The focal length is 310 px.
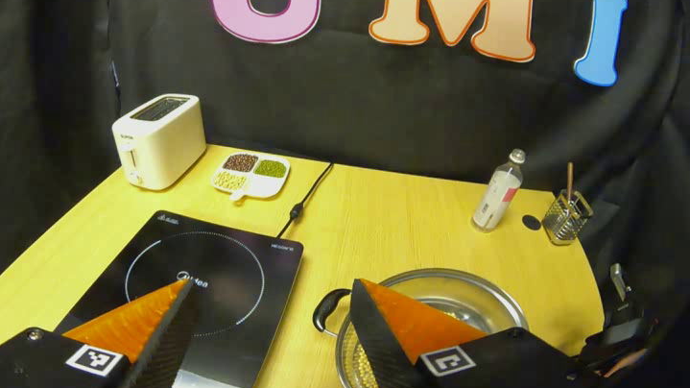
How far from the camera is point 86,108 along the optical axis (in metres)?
0.564

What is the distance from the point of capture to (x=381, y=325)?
0.117 m

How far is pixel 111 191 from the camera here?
1.694 ft

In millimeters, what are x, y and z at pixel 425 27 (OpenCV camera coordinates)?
(164, -329, 468)

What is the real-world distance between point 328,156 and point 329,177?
6.0 centimetres

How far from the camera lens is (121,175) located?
0.565 metres

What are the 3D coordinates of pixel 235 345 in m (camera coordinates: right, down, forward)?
(-0.109, 0.198, 0.291)

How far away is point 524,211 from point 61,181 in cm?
114.9

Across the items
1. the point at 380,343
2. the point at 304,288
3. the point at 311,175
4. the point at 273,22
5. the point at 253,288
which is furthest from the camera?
the point at 311,175

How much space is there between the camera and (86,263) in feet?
1.178

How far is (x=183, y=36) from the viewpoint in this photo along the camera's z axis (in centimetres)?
52.6

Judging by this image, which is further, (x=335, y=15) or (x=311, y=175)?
(x=311, y=175)

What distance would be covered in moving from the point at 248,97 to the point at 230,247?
1.290 ft

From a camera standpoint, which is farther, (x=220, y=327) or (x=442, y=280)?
(x=442, y=280)

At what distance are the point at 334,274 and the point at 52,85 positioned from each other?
2.598 feet

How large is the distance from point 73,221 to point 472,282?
2.278ft

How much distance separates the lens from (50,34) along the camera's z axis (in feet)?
1.189

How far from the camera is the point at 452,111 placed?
1.892ft

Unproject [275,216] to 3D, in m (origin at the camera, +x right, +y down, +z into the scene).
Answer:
(-0.123, 0.048, 0.544)

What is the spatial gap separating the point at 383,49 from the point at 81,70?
2.447ft

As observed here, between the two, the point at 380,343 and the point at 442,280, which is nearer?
the point at 380,343

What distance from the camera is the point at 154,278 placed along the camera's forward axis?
33.6cm

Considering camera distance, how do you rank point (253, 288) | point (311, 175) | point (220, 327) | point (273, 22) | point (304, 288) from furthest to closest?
point (311, 175), point (273, 22), point (304, 288), point (253, 288), point (220, 327)
